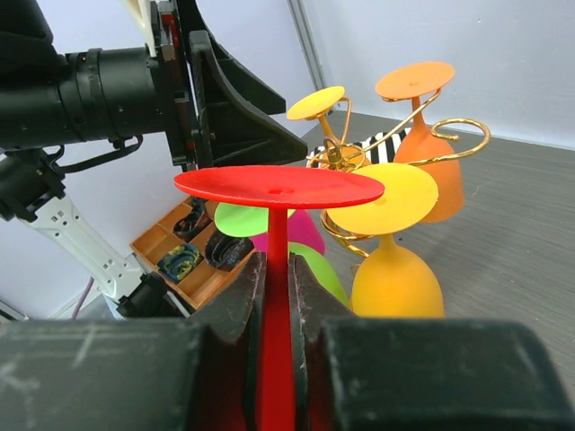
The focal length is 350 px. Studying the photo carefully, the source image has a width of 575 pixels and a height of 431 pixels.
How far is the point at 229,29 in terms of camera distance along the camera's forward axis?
87.9 cm

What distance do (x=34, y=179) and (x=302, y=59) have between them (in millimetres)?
820

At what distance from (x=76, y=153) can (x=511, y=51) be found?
0.906m

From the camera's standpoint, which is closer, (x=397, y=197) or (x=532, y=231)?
(x=397, y=197)

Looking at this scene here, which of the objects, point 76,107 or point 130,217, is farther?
point 130,217

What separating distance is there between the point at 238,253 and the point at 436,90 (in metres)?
0.468

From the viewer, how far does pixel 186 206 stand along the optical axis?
0.920m

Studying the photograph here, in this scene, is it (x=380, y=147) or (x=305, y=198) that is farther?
(x=380, y=147)

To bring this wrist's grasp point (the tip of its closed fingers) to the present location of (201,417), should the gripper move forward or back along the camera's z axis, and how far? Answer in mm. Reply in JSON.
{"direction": "back", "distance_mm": 106}

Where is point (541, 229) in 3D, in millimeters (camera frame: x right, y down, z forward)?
(416, 16, 561)

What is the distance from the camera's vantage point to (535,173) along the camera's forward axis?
25.43 inches

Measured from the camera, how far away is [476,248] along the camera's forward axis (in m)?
0.579

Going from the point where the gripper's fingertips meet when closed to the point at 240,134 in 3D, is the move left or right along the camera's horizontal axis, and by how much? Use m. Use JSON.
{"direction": "left", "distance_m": 0.027}

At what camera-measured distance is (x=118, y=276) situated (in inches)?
22.11

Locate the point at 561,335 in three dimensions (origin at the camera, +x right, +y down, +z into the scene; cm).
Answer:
(35.6, 14.8, 44.6)

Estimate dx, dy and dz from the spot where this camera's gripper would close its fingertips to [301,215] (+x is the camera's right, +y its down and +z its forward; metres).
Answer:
(0.023, -0.022, 0.254)

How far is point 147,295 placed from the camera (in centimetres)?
59.8

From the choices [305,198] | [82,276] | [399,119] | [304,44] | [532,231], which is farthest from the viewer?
[304,44]

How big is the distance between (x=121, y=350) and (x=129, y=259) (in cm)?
95.2

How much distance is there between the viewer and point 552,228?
21.88 inches

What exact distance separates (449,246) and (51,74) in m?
0.593

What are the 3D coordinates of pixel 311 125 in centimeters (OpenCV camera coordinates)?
(9.2, -30.3, 113.4)

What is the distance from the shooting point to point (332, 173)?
0.156 m

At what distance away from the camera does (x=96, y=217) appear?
836 millimetres

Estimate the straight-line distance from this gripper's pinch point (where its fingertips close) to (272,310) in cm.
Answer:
2.9

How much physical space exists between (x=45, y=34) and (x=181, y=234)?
630mm

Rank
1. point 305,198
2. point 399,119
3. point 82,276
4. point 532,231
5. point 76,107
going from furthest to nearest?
point 399,119
point 82,276
point 532,231
point 76,107
point 305,198
